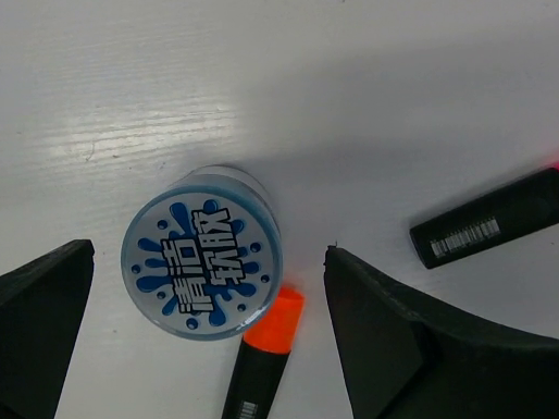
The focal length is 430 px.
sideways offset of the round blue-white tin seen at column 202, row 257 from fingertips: 0.2 cm left
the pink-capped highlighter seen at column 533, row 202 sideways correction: 15.4 cm right
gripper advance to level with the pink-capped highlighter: 4.9 cm
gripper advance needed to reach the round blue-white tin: 0.8 cm
